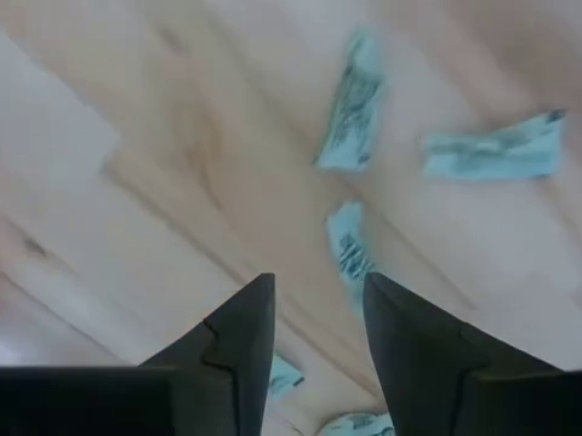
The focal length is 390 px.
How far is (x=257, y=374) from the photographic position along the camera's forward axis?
0.249 ft

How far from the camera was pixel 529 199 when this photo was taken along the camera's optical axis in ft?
0.598

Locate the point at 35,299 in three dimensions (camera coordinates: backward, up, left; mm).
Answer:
(-195, -42, 130)

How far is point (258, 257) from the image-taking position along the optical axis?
19.0 centimetres

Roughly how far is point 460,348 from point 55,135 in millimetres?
181

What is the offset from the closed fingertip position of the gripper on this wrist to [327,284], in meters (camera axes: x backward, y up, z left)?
(-0.085, -0.013, -0.010)

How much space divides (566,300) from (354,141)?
0.138 metres

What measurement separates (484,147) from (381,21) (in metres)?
0.067

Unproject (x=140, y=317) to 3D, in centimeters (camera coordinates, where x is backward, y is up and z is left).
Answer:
(-19.9, -5.1, 7.7)

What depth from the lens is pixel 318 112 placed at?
0.170 metres

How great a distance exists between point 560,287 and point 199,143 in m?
0.188

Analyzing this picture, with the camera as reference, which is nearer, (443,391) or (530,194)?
(443,391)

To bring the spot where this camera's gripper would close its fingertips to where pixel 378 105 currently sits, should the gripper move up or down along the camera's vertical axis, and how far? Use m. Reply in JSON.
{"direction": "up", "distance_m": 0.067}

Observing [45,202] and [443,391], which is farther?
[45,202]

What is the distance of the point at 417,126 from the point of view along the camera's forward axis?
0.172m

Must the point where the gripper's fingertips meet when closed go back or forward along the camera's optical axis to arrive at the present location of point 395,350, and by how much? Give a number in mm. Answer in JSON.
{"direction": "back", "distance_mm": 26}

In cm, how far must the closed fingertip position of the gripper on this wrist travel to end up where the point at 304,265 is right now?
8.2

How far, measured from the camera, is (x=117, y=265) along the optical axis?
190 mm

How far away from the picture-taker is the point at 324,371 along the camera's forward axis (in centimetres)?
20.8

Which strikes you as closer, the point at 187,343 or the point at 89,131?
the point at 187,343

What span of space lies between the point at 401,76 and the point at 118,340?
0.188 meters

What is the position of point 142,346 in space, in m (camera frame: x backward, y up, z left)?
(-0.204, -0.068, 0.078)

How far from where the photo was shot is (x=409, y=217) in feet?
0.605

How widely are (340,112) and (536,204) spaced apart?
0.102 m

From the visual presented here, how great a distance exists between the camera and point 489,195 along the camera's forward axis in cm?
18.1
